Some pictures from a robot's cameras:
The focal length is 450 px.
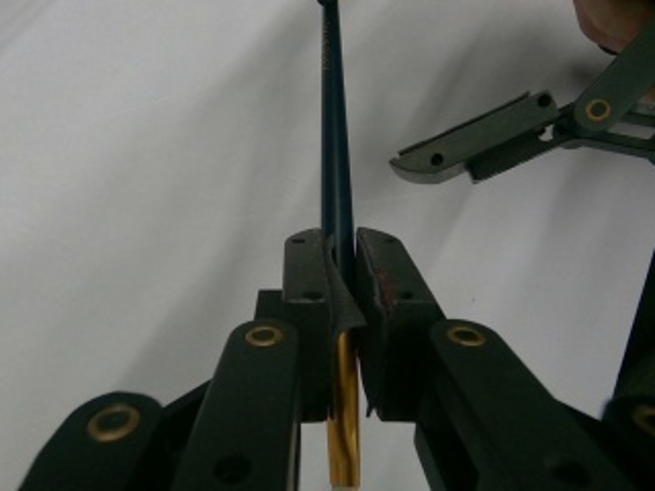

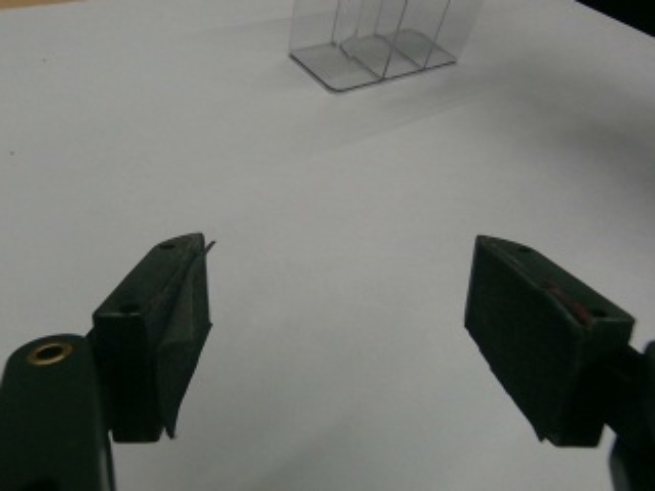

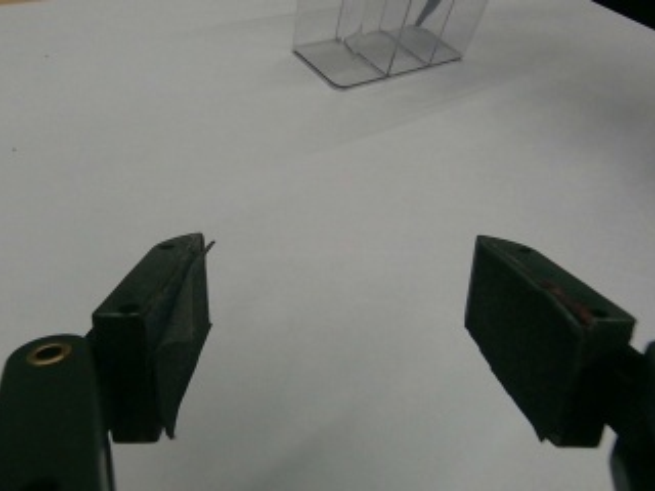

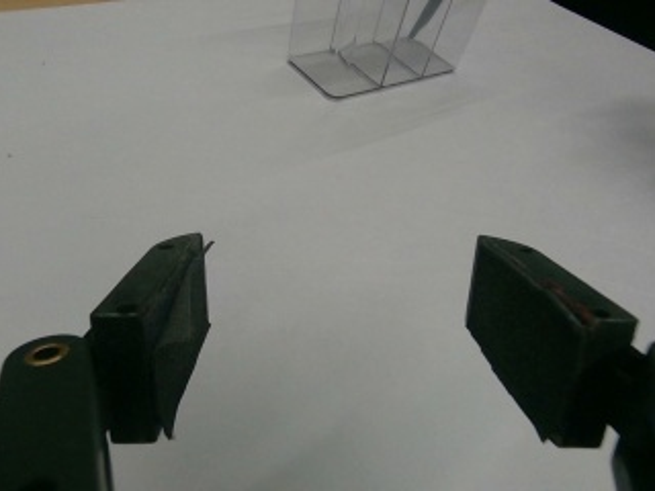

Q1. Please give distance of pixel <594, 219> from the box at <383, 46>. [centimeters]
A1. 16.6 cm.

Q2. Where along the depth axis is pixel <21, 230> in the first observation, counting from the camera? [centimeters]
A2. 15.0 cm.

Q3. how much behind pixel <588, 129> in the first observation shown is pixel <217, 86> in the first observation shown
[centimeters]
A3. 6.5 cm.

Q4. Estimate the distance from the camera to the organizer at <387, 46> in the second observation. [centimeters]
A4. 29.4 cm.

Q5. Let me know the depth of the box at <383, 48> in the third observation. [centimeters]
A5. 29.0 cm.

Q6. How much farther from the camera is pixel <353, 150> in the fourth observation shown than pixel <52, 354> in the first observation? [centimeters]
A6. 12.8 cm.

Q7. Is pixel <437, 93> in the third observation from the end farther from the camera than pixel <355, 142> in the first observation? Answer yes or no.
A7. Yes.

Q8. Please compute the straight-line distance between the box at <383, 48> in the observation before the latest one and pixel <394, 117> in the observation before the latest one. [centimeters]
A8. 4.6 cm.

